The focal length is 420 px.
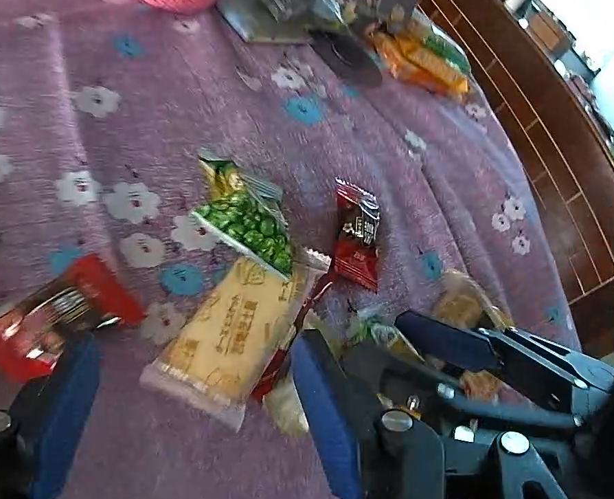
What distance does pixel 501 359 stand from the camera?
0.193 metres

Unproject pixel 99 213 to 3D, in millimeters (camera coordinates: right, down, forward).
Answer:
(-92, -16, 173)

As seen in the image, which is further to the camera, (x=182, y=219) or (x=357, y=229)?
(x=357, y=229)

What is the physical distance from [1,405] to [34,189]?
0.318ft

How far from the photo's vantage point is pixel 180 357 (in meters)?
0.157

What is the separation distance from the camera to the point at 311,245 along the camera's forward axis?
236 millimetres

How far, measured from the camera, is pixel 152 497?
0.137 meters

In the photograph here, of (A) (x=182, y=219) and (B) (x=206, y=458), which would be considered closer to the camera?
(B) (x=206, y=458)

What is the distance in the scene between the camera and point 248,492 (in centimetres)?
15.9

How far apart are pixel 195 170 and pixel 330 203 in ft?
0.285

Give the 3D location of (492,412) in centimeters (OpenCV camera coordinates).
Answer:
(6.8, 5.6, 13.2)

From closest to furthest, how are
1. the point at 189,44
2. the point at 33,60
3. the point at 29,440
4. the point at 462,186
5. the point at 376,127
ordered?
1. the point at 29,440
2. the point at 33,60
3. the point at 189,44
4. the point at 376,127
5. the point at 462,186

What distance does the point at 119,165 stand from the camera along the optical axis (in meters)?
0.190

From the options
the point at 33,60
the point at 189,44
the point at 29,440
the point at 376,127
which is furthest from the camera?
the point at 376,127

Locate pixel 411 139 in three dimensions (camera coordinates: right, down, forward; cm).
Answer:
(9.3, -9.0, 34.8)

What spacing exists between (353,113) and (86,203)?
21.9 centimetres

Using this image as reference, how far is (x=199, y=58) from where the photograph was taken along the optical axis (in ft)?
0.836

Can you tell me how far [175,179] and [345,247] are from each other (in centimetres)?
10.1

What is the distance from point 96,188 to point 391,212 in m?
0.190

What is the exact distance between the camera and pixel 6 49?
17.0 cm

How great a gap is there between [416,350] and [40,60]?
0.255 meters

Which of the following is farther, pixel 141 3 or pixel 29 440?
pixel 141 3

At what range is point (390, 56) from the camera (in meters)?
0.393
